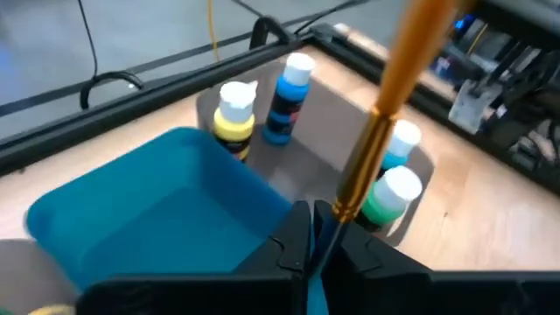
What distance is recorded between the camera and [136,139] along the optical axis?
29.0 cm

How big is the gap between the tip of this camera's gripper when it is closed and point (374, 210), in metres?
0.12

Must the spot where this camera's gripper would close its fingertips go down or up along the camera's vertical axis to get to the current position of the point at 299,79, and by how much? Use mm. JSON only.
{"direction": "up", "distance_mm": 99}

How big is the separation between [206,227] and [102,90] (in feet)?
4.89

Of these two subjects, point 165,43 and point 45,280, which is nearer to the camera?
point 45,280

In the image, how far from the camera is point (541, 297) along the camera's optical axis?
0.115 ft

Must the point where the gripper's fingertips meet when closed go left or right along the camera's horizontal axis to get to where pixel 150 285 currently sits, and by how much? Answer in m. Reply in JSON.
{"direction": "left", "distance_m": 0.027}

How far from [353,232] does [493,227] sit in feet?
1.21

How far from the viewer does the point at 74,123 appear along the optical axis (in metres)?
0.26

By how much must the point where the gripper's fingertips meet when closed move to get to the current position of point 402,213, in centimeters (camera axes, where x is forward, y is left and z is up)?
(10.4, -8.1, -2.1)

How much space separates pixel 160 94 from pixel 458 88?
0.54 meters

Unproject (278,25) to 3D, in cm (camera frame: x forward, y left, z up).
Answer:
(47.3, 0.6, 22.5)

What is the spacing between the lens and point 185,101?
346mm

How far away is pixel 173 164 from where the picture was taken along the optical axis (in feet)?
0.80

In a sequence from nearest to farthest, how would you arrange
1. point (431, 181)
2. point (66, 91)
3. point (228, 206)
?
point (228, 206)
point (431, 181)
point (66, 91)

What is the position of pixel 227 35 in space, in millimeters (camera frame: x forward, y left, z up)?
(2179, 427, 964)

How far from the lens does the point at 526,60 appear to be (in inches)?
16.55

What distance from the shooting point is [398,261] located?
6.1 cm

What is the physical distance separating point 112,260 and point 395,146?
0.24 metres

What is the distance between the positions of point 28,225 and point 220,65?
0.30m

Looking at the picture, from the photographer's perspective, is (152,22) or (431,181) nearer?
(431,181)

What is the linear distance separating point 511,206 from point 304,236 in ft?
1.43

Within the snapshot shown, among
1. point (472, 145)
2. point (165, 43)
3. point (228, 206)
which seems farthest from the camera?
point (165, 43)

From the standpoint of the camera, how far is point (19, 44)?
5.064 ft

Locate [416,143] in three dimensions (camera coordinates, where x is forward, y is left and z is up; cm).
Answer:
(24.2, -11.5, 1.4)

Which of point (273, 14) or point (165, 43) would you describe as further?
point (273, 14)

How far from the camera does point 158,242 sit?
0.23m
